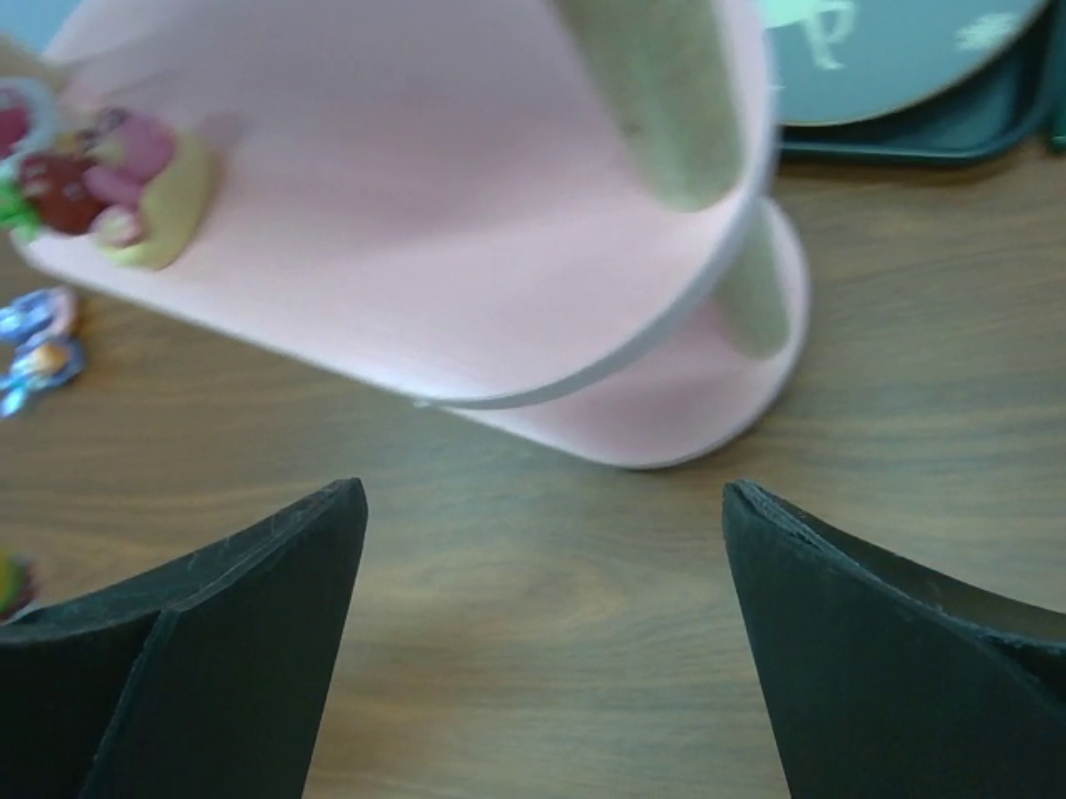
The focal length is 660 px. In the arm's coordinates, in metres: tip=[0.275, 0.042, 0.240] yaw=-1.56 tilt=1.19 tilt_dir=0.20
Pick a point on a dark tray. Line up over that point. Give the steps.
Dark tray: at (1005, 104)
Spot straight below the gripper: (719, 547)
Gap right in the picture ≈ 0.161 m
Gap up in the picture ≈ 0.217 m
Picture right, in the arm's axes = (cos(yaw), sin(yaw)) = (cos(-1.56), sin(-1.56)) = (0.011, -1.000)
Picture up, in the arm's axes = (-sin(yaw), cos(yaw)) = (1.000, 0.011)
Move = gap right · picture right + gap up · picture up = 0.161 · (0.011, -1.000) + 0.217 · (1.000, 0.011) = (0.219, -0.159) m
Goal = tip + move = (0.275, 0.042) + (0.219, -0.159) = (0.494, -0.117) m
Distance to move = √(0.219² + (-0.159)²) = 0.271 m
Lined up already (within 0.02 m)? 0.271 ≥ 0.02, so no
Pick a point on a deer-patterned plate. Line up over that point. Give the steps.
Deer-patterned plate: at (856, 59)
Spot straight below the gripper: (719, 547)
Gap right in the picture ≈ 0.097 m
Gap up in the picture ≈ 0.262 m
Picture right, in the arm's axes = (cos(yaw), sin(yaw)) = (cos(-1.56), sin(-1.56)) = (0.011, -1.000)
Picture up, in the arm's axes = (-sin(yaw), cos(yaw)) = (1.000, 0.011)
Move = gap right · picture right + gap up · picture up = 0.097 · (0.011, -1.000) + 0.262 · (1.000, 0.011) = (0.263, -0.094) m
Goal = tip + move = (0.275, 0.042) + (0.263, -0.094) = (0.538, -0.052) m
Distance to move = √(0.263² + (-0.094)²) = 0.279 m
Lined up already (within 0.02 m)? 0.279 ≥ 0.02, so no
